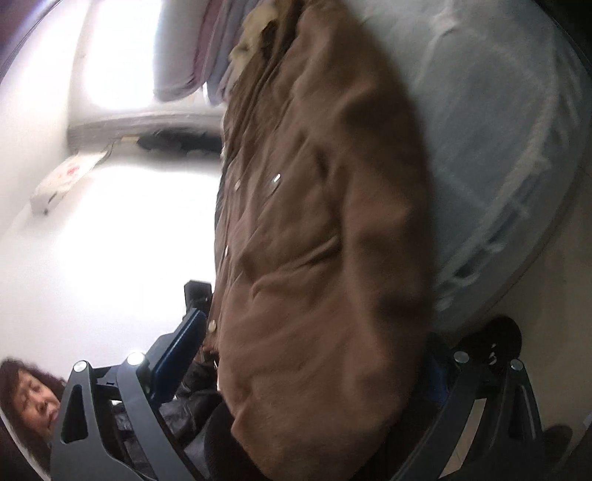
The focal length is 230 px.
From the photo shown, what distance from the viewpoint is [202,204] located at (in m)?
2.032

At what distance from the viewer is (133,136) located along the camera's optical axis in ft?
6.309

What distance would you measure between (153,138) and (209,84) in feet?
6.112

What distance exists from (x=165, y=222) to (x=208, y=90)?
131.2 cm

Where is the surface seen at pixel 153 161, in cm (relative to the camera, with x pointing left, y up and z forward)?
(158.1, 99.1, 205.2)

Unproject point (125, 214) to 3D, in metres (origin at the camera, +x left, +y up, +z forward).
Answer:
(1.486, 0.315, 1.573)

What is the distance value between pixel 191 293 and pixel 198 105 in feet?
7.855

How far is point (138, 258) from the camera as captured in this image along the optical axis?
1.445 m

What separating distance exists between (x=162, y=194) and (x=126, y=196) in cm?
38.0

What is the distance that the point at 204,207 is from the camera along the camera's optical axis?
2.016 meters

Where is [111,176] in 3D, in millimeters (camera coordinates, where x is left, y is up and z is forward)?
(1886, 760, 1686)

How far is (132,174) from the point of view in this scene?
1826mm

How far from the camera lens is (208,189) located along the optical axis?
2.158m

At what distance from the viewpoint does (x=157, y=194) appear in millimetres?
1850

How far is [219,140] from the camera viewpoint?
7.582ft

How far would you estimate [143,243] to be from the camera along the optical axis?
1.528 meters

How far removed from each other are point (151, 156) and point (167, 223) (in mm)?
1051
